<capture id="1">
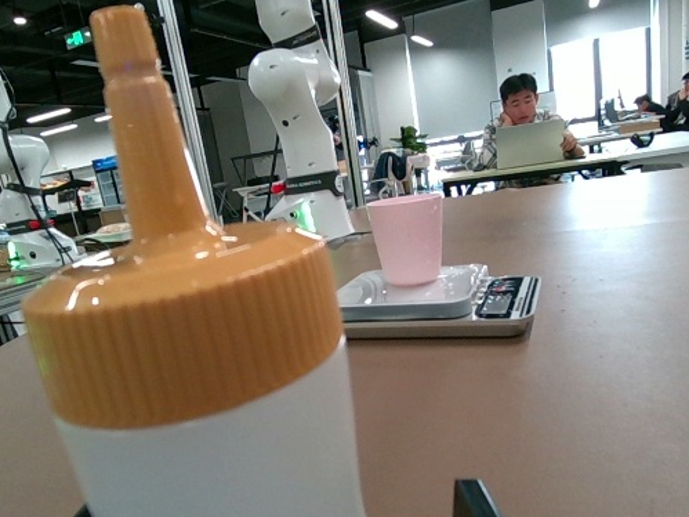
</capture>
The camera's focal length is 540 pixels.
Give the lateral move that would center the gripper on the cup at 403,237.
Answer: right 79 mm
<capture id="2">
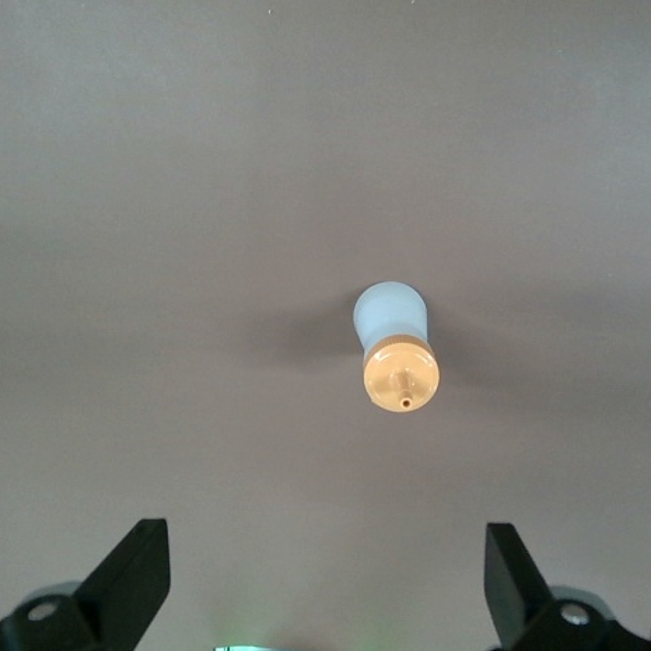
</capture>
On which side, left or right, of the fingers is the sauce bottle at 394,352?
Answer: right
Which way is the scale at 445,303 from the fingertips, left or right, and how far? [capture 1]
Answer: right 109 mm
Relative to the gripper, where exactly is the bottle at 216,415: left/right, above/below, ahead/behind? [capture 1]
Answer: left 7 mm, up 52 mm and back 81 mm
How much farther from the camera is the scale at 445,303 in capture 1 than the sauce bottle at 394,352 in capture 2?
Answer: 93 mm
